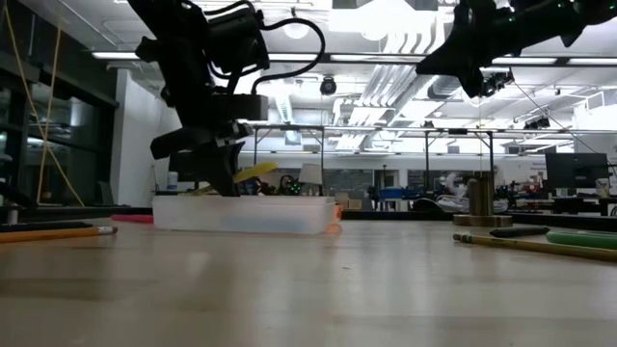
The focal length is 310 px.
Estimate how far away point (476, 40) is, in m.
0.449
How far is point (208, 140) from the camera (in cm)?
32.5
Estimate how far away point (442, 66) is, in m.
0.487
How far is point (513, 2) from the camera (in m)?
0.480
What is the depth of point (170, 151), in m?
0.316
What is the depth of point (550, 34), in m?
0.448
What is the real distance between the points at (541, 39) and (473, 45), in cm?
9.7
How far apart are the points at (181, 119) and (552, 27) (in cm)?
51.8
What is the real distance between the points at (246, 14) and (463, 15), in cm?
34.5
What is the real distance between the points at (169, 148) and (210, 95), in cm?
8.9
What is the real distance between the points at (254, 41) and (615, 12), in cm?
49.6
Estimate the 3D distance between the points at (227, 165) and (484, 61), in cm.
41.3
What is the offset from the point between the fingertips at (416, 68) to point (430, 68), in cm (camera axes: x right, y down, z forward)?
1.7, 0.4, -1.2
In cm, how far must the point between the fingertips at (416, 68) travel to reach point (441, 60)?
3.9
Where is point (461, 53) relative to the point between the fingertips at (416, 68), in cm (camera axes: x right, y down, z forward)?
4.9, -0.7, -4.8
